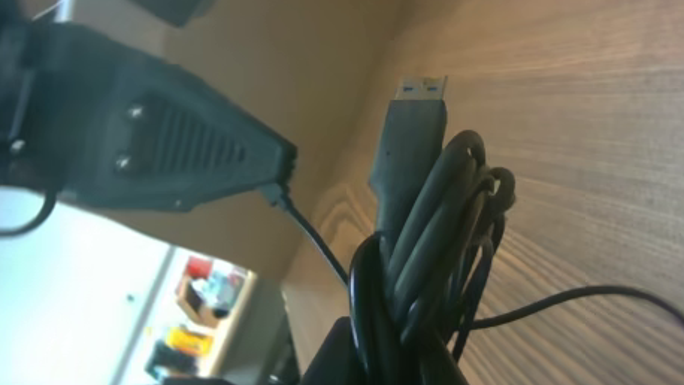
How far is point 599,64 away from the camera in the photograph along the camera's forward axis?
304 millimetres

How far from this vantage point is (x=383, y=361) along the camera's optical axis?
0.08 metres

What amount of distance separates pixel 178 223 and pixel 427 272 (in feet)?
2.84

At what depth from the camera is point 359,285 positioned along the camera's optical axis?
8.8 cm

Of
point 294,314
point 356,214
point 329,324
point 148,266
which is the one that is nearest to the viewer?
point 329,324

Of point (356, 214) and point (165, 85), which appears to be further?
point (356, 214)

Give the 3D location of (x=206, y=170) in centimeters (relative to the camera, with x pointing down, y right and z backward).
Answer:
(-0.8, -5.1, -18.9)

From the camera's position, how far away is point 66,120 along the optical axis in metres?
0.19

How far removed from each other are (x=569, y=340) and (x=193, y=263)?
2.19 m

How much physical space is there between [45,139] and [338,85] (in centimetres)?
73.2

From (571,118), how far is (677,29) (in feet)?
0.27

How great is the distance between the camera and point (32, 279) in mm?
2379

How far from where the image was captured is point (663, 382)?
19.6 cm

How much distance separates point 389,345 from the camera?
0.261 ft

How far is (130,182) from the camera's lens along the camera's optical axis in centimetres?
19.2

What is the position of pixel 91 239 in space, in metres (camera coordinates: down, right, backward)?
(0.215, -1.157, -2.390)

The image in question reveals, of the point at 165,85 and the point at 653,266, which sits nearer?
the point at 165,85

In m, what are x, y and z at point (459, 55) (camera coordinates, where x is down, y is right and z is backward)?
(-0.157, 0.135, -0.537)

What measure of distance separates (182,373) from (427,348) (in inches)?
93.50

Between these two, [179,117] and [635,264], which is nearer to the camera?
[179,117]

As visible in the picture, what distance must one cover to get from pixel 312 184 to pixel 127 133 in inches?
29.03

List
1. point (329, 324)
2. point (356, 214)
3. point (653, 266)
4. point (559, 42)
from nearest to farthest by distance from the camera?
point (653, 266) → point (559, 42) → point (329, 324) → point (356, 214)

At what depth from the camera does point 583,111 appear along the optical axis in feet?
0.99
